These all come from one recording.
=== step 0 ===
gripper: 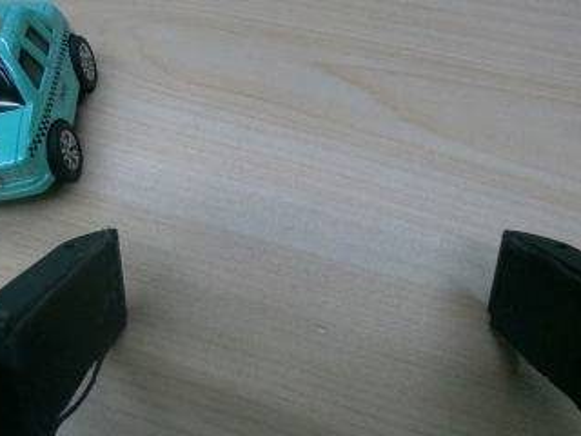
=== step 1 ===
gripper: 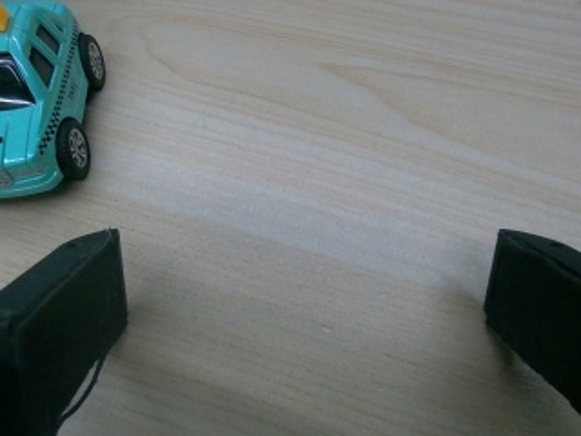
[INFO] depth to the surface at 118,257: 3 inches
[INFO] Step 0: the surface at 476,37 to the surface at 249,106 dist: 4 inches
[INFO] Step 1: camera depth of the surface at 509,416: 4 inches
